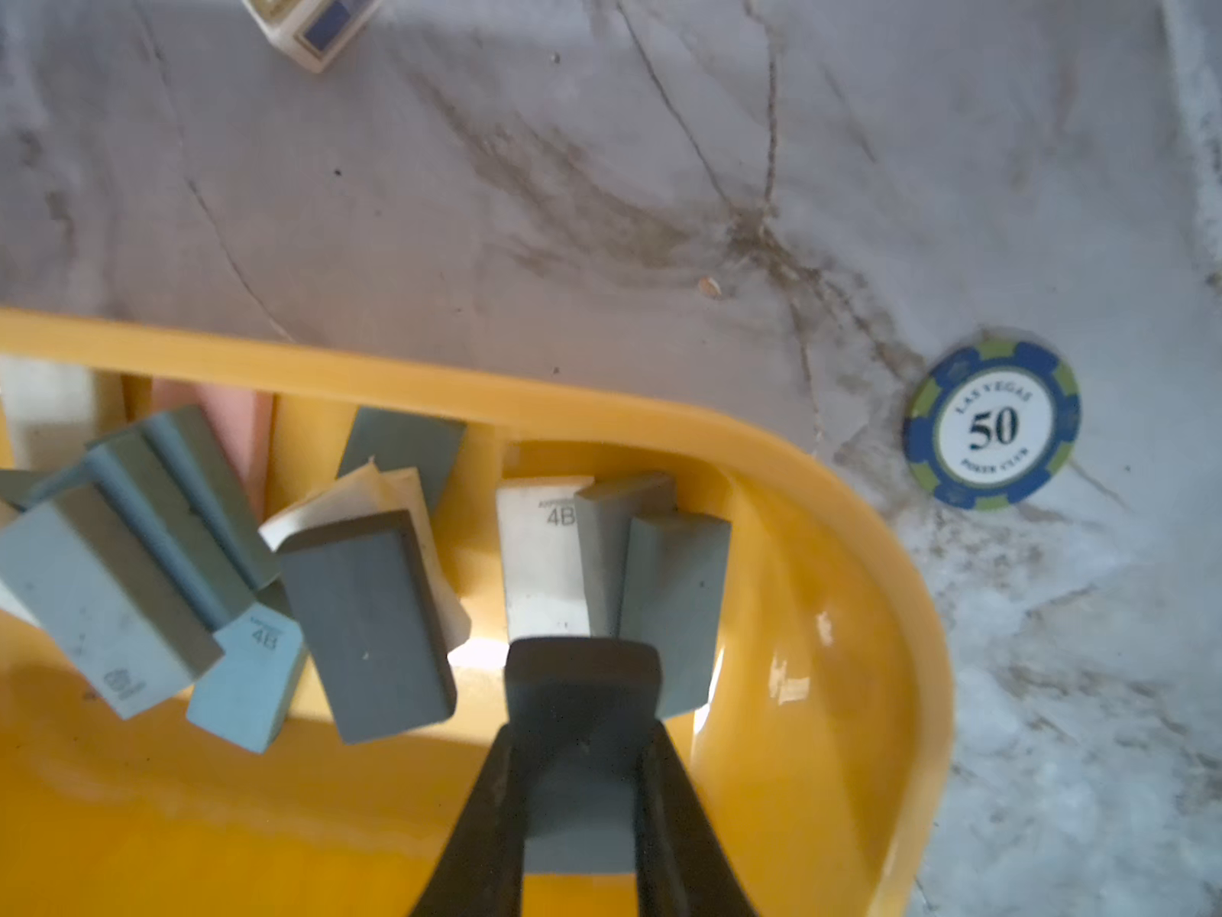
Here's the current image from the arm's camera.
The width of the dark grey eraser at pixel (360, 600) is 2.5 centimeters.
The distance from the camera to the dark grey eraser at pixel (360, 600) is 10.2 centimeters.
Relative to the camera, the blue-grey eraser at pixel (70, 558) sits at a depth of 10.1 centimeters.
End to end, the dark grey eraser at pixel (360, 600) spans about 4.5 centimeters.
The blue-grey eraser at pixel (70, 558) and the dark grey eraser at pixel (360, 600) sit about 5.7 centimeters from each other.
